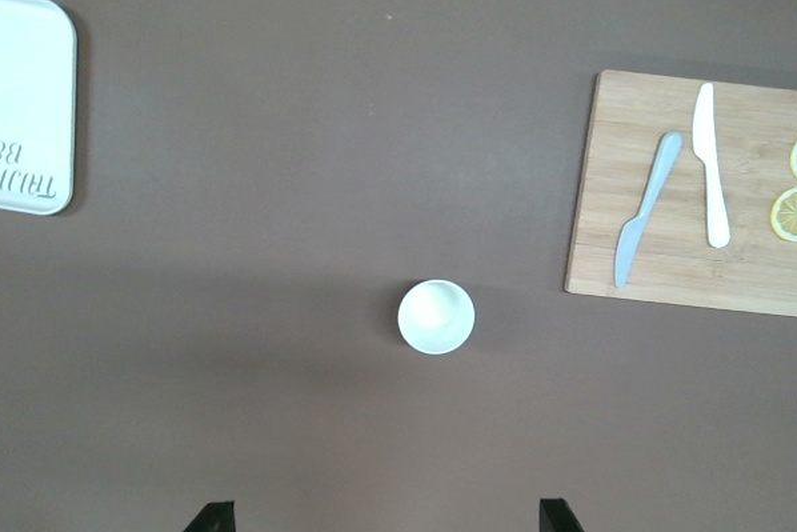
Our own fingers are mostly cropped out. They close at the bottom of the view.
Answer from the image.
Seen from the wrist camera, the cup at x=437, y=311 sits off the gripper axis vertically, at 26 millimeters up.
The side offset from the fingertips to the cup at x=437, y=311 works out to 31 millimeters right.
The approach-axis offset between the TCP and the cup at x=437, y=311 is 372 millimeters.
